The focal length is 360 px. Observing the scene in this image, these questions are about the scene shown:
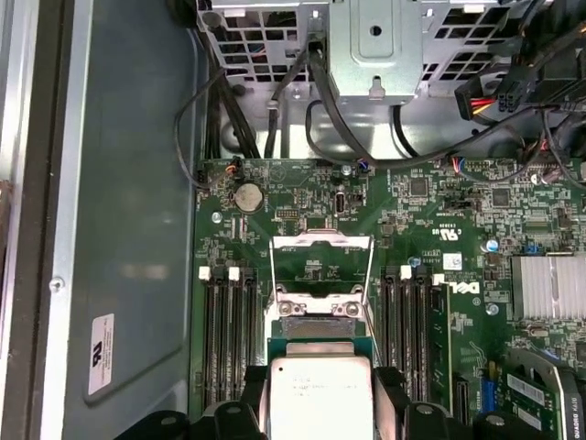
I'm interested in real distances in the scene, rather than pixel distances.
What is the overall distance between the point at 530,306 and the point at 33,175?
0.28 metres

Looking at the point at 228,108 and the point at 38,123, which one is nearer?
the point at 38,123

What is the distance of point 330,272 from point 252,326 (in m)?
0.07

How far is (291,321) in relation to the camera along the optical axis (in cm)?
25.2

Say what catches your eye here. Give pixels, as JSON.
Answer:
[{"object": "cover", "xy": [322, 240]}]

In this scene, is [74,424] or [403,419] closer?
[403,419]

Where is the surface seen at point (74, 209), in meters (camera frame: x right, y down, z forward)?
(-0.071, -0.005, 0.117)

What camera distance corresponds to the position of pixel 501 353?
0.810ft

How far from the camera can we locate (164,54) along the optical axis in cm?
21.5

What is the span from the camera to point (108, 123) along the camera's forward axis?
0.15m

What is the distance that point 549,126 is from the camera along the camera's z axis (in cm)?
25.3

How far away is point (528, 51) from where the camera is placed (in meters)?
0.18

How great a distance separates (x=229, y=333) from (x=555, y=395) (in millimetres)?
191

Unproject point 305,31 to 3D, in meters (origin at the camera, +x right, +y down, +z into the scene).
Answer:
(0.007, -0.117, 0.219)

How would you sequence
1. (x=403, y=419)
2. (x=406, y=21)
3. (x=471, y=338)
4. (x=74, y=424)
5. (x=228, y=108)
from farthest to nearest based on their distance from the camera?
1. (x=228, y=108)
2. (x=471, y=338)
3. (x=406, y=21)
4. (x=74, y=424)
5. (x=403, y=419)

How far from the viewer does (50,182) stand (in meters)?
0.12

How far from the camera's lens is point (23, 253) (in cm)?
11.6

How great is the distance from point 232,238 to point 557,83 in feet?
0.71
